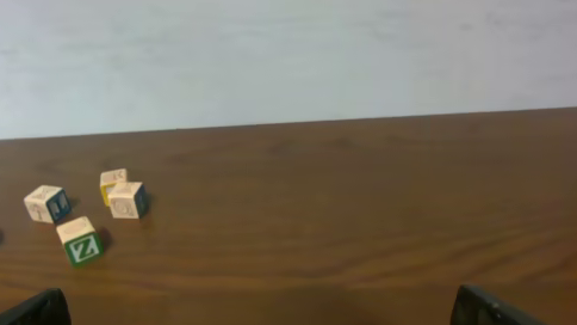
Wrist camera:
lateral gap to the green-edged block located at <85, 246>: left 15.9 centimetres
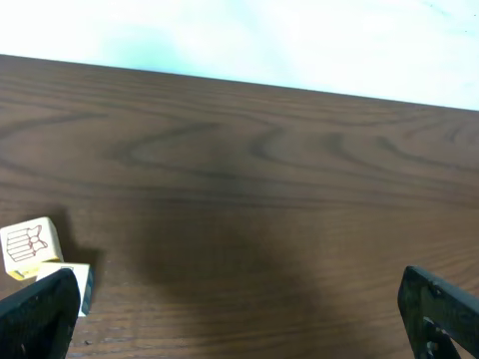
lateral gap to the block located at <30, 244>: left 13.5 centimetres
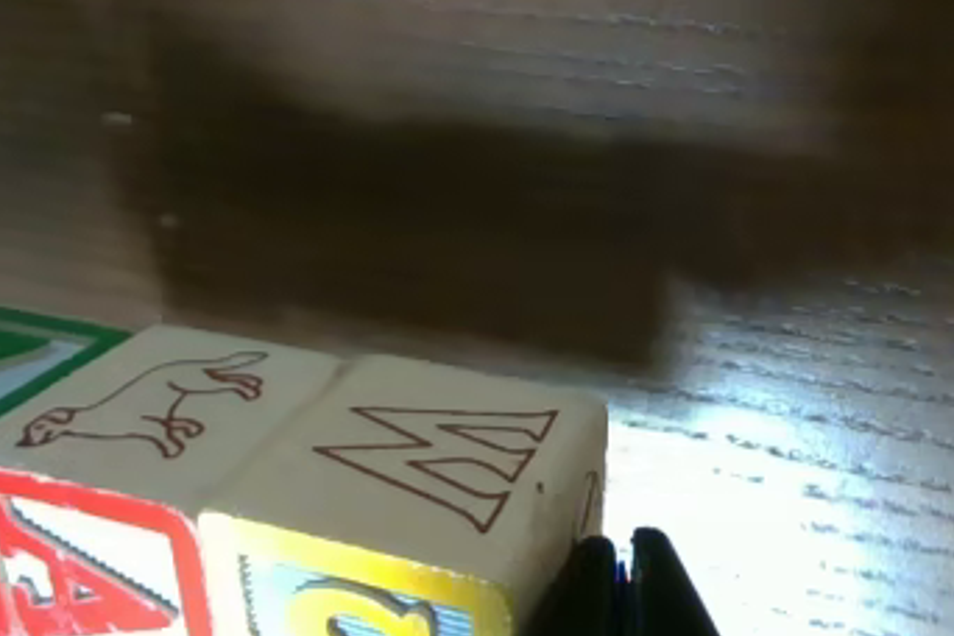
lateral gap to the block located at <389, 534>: left 1.8 centimetres
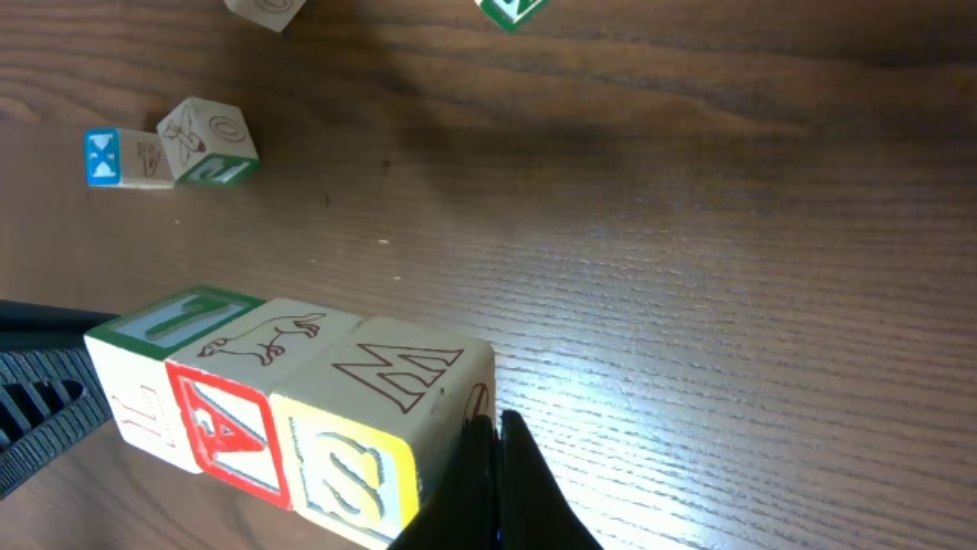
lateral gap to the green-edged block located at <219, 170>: left 13.3 centimetres
